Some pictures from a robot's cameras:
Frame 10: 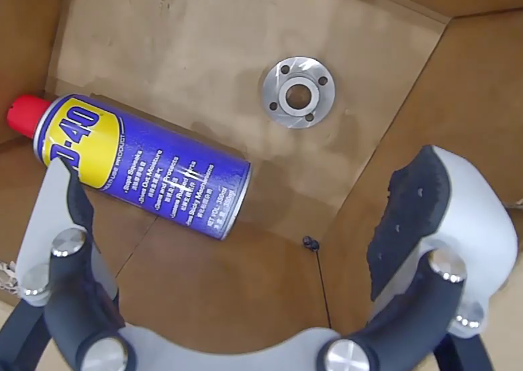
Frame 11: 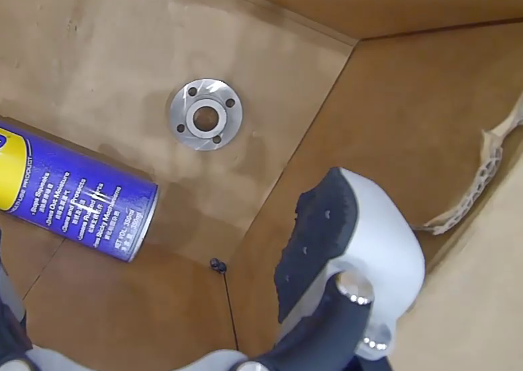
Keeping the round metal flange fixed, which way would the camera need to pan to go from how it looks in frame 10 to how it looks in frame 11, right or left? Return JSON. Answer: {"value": "right"}
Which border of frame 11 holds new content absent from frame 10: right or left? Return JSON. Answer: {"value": "right"}
